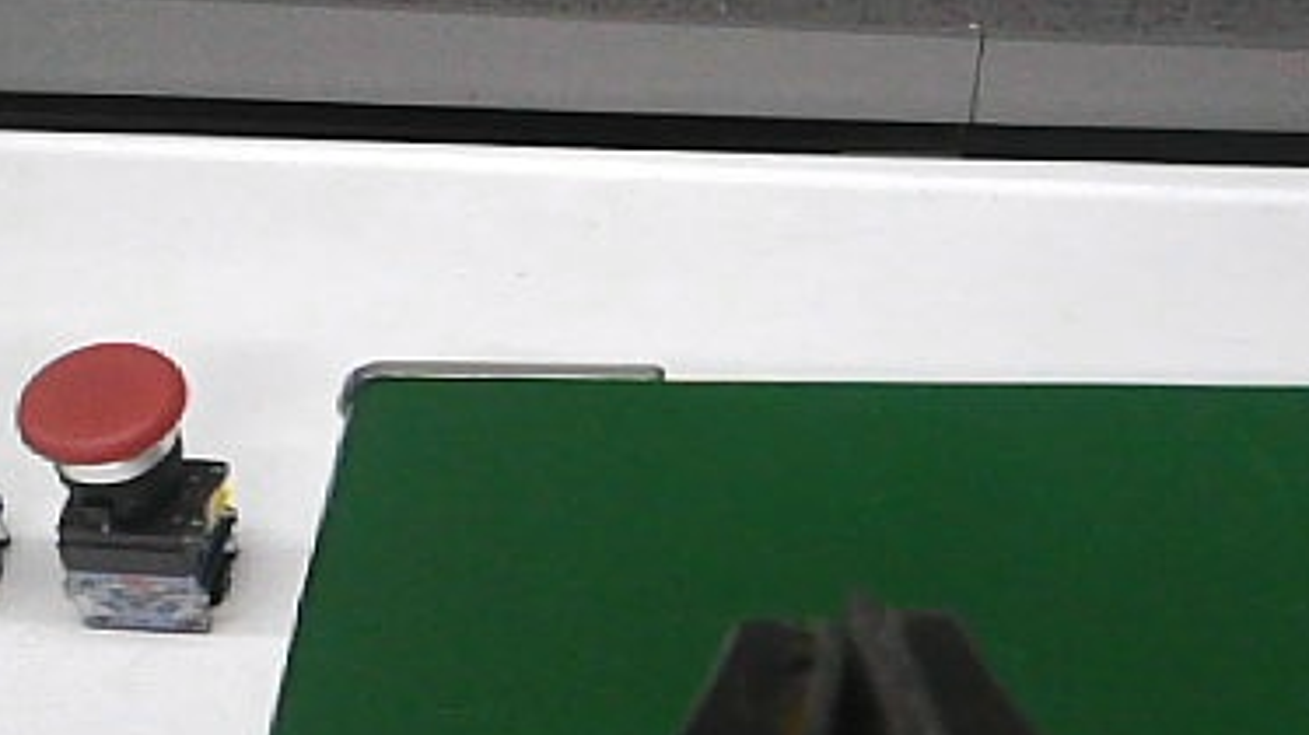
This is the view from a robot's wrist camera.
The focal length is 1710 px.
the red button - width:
0.037 m.
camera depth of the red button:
0.411 m.
